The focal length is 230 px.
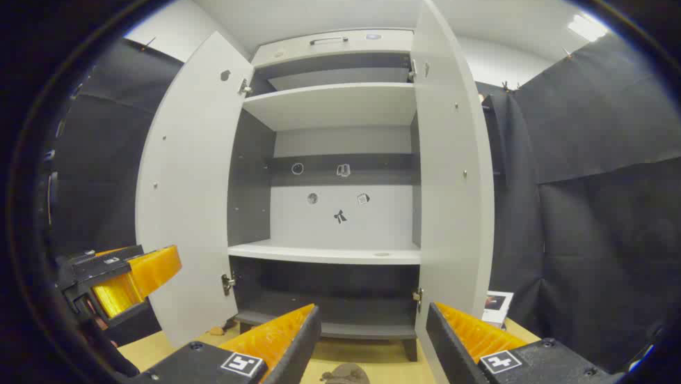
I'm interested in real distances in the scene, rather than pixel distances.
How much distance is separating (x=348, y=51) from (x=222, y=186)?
1.753 feet

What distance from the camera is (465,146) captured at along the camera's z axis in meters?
0.213

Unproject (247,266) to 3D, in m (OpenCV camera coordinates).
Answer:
(-0.275, 0.233, 0.573)

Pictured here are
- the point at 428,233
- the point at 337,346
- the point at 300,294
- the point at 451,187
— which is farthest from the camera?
the point at 300,294

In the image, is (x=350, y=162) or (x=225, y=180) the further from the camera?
(x=350, y=162)

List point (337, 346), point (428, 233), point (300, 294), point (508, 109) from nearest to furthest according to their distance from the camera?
point (428, 233) → point (337, 346) → point (300, 294) → point (508, 109)

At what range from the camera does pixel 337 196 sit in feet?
2.383

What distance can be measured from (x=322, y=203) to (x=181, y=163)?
1.543ft

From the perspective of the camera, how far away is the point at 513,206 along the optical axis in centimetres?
81.7

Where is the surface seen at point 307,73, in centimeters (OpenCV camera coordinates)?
(-12.2, -44.8, 63.8)

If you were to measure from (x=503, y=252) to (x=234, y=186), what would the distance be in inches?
44.20

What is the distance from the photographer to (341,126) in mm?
752

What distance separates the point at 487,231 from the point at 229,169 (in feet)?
1.849

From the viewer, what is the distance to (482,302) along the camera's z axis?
0.157 m

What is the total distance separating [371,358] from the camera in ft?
1.376

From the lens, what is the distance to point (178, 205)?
0.348 meters

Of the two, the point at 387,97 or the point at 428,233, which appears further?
the point at 387,97

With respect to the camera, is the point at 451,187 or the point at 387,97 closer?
the point at 451,187

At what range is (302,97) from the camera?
554 mm

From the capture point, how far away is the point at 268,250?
495 mm

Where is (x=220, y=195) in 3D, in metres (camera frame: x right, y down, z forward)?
(-0.292, 0.001, 0.487)

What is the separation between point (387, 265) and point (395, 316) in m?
0.213

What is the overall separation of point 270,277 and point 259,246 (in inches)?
8.83
